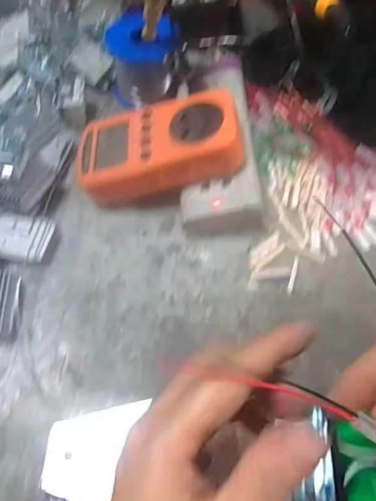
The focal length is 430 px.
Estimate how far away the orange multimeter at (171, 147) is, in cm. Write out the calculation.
Opposite edges: (75, 173), (241, 126)
True size ≈ 13.5 cm
Size in the image = √((241 - 75)² + (173 - 126)²) = 173 px
Depth = focal length × true size / size in the image = 430 × 13.5 / 173 = 33.6 cm
